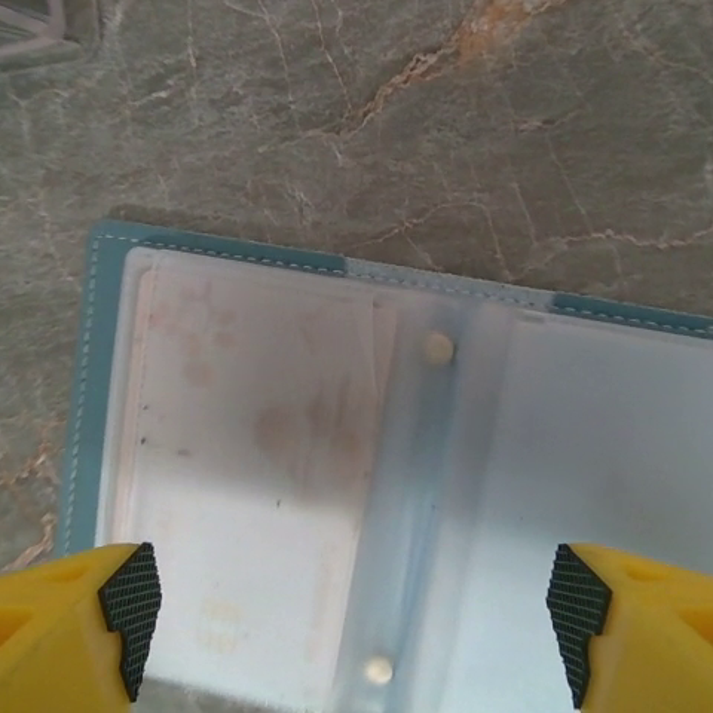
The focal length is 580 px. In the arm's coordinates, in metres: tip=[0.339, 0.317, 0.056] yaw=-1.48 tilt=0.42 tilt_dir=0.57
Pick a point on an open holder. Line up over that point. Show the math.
Open holder: at (449, 446)
Going straight down, the gripper lands at: (379, 509)
Gap right in the image ≈ 0.014 m
Gap up in the image ≈ 0.014 m
Image right, in the arm's axes = (cos(yaw), sin(yaw)) = (cos(-1.48), sin(-1.48)) = (0.091, -0.996)
Image up, in the arm's axes = (-sin(yaw), cos(yaw)) = (0.996, 0.091)
Move = gap right · image right + gap up · image up = 0.014 · (0.091, -0.996) + 0.014 · (0.996, 0.091) = (0.015, -0.013) m
Goal = tip + move = (0.339, 0.317) + (0.015, -0.013) = (0.354, 0.304) m
Length of the move = √(0.015² + (-0.013)²) = 0.01985 m
Lined up to begin with (within 0.02 m)? 0.01985 < 0.02, so yes
